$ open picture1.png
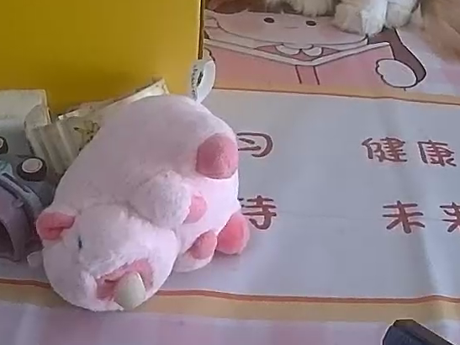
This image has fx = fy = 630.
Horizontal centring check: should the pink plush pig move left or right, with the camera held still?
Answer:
right
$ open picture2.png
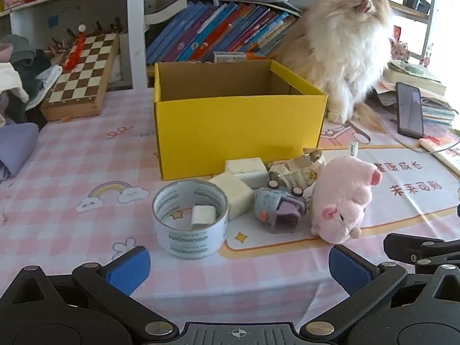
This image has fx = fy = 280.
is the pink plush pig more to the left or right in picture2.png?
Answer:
right
